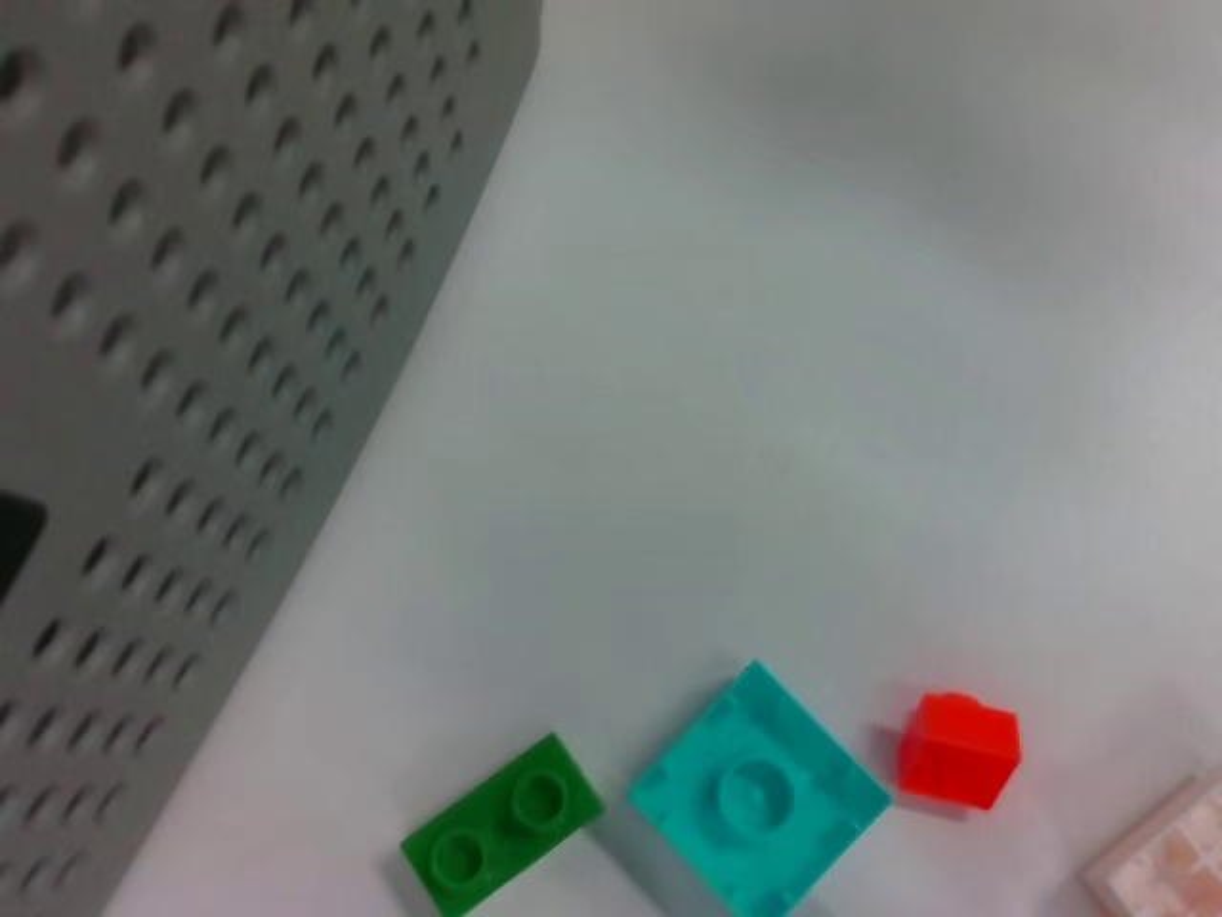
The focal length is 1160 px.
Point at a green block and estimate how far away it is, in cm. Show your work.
Position in the image: (501, 845)
Edges: (424, 884), (579, 769)
Size in pixels = √((579 − 424)² + (884 − 769)²) = 193 px
Real size ≈ 3.1 cm
Depth = focal length × real size / size in pixels = 1160 × 3.1 / 193 = 18.6 cm
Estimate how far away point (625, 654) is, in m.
0.21
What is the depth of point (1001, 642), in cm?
20.7
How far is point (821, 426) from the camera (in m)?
0.21
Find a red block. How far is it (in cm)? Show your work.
Position in the image: (959, 751)
Edges: (947, 801), (973, 699)
Size in pixels = √((973 − 947)² + (801 − 699)²) = 105 px
Real size ≈ 1.7 cm
Depth = focal length × real size / size in pixels = 1160 × 1.7 / 105 = 18.8 cm
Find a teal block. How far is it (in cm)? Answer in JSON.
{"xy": [758, 805], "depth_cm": 19.3}
